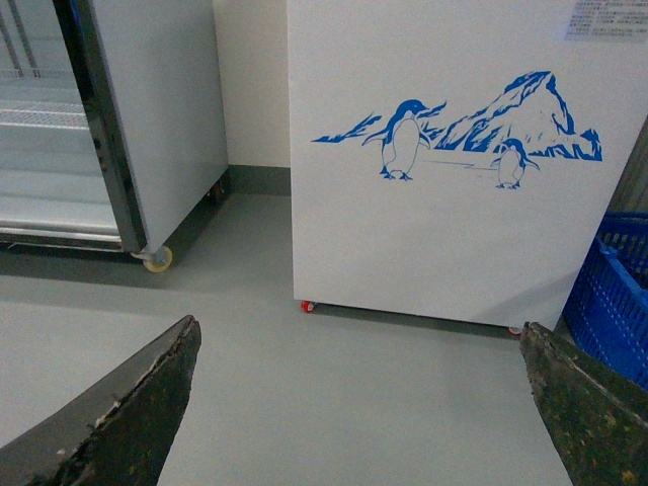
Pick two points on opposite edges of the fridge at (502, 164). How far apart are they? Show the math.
True span ~ 50.2 cm
Edge pixels: (291, 164), (624, 164)
Apparent span = 624 - 291 = 333 px
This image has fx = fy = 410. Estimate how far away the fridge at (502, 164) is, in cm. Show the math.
Distance from the camera = focal length * true span / apparent span = 410 * 50.2 / 333 = 61.8 cm
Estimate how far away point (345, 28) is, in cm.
57.0
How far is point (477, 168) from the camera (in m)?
0.62
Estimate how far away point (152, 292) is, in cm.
92.4
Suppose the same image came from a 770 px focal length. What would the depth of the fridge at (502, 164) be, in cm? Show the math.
Distance from the camera = focal length * true span / apparent span = 770 * 50.2 / 333 = 116.1 cm
